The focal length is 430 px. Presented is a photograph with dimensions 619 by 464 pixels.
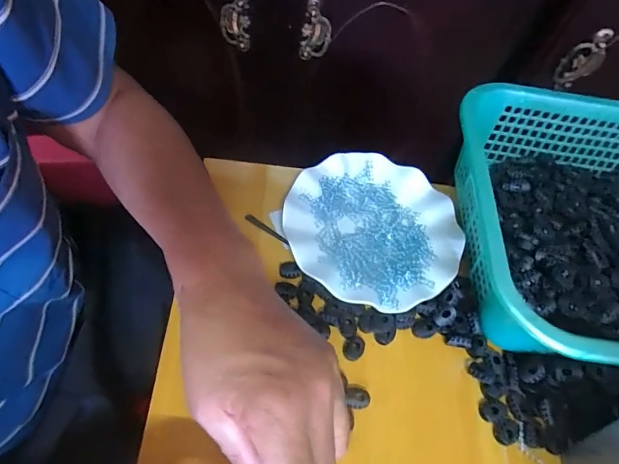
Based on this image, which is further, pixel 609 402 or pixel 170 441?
pixel 609 402

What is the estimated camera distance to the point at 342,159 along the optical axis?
0.49 m

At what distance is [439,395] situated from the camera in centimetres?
39.3

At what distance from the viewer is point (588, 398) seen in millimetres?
377

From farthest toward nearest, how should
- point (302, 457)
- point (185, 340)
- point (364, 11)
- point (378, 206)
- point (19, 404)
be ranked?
1. point (364, 11)
2. point (378, 206)
3. point (19, 404)
4. point (185, 340)
5. point (302, 457)

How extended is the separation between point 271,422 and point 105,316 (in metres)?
0.34

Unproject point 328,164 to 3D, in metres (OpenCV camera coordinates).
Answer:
(0.020, -0.077, 0.486)

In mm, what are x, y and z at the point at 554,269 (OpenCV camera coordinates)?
(220, 34, 404)

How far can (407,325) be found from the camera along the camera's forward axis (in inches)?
16.29

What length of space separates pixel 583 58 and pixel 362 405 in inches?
20.81

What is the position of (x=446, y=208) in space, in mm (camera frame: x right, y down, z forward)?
(147, -25, 477)

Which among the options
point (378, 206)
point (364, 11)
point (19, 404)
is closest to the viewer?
point (19, 404)

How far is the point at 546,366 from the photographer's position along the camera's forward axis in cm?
38.8

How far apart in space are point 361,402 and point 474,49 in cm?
49.7

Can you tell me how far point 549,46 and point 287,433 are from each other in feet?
2.00

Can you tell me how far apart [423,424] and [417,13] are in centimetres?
49.2

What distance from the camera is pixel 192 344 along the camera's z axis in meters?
0.22

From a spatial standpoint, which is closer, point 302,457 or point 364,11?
point 302,457

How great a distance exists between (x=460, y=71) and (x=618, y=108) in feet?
0.67

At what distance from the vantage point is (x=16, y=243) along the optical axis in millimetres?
280

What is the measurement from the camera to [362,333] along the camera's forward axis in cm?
40.5

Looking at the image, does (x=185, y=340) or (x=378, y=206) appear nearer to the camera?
(x=185, y=340)

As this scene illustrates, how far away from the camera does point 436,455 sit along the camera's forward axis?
367 mm
